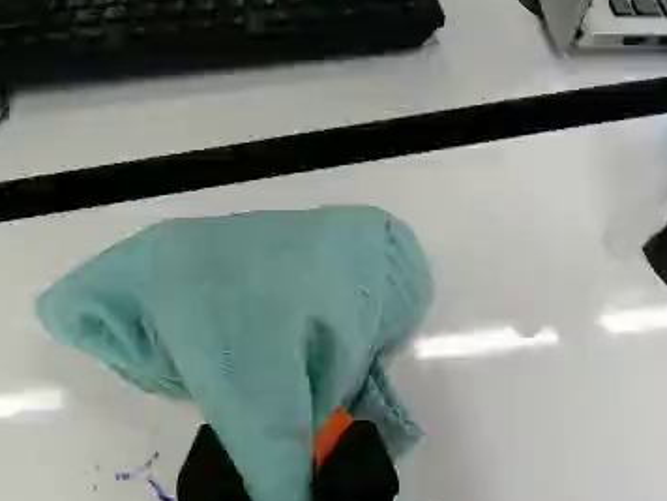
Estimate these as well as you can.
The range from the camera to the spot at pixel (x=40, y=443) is 186 millimeters.
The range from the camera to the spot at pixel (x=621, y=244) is 263 millimeters.
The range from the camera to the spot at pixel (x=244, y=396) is 121 millimeters.
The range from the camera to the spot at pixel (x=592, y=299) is 244 millimeters.
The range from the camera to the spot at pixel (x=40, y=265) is 240 millimeters.
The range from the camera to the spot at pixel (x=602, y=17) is 327 millimeters.
